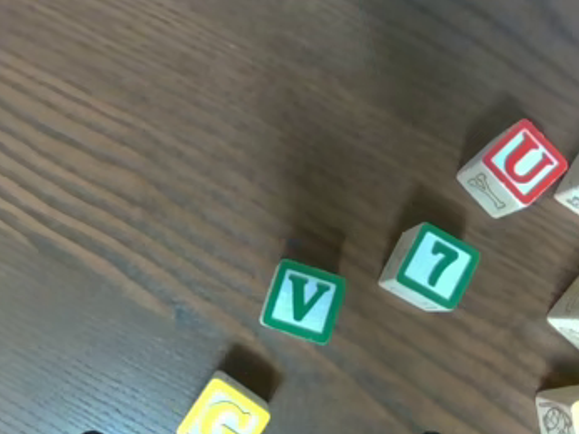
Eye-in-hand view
1. Not the length, the width: how wide is the green-edged cube near (306, 296)?
(A) 31 millimetres
(B) 47 millimetres
(A) 31 millimetres
2. How far is the yellow cube near (227, 419) from where the picture was taken?
(A) 376 millimetres
(B) 84 millimetres
(C) 139 millimetres
(D) 229 millimetres
(D) 229 millimetres
